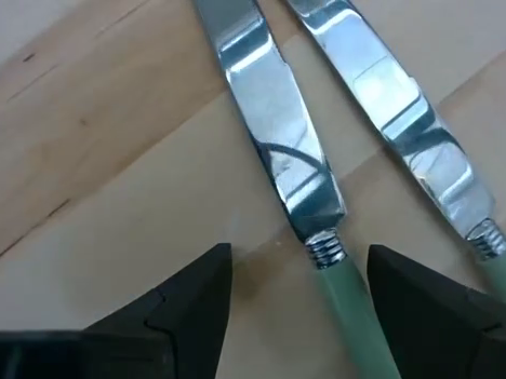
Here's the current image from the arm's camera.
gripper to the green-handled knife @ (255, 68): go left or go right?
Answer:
Left, that's it.
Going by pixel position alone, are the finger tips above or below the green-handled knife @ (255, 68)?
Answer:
In the photo, the finger tips are below the green-handled knife @ (255, 68).
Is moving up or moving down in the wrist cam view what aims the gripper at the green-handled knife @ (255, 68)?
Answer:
Up, toward the green-handled knife @ (255, 68).
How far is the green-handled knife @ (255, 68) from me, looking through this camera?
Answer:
Maybe 9.7 centimetres.
